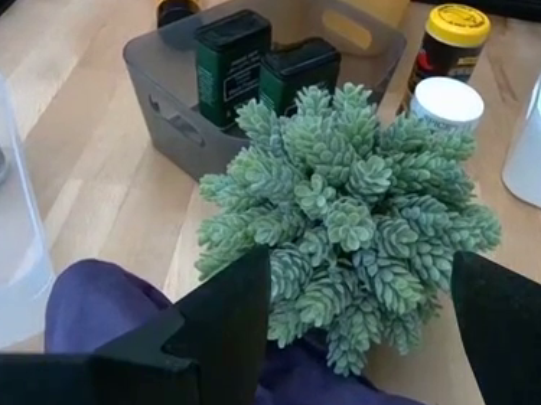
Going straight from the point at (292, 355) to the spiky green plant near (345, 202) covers 3.7 inches.
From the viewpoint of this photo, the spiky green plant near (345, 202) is 7.9 inches away.
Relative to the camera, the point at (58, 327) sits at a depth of 8.5 inches.
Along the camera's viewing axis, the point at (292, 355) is 9.7 inches out.
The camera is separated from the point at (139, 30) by 19.7 inches.
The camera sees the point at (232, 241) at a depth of 9.0 inches.
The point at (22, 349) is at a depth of 11.1 inches.
